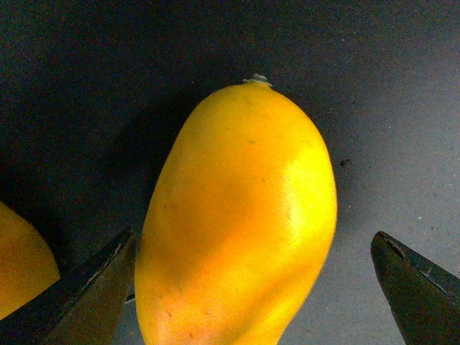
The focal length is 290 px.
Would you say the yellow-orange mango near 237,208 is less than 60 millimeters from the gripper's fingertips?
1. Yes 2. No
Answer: 1
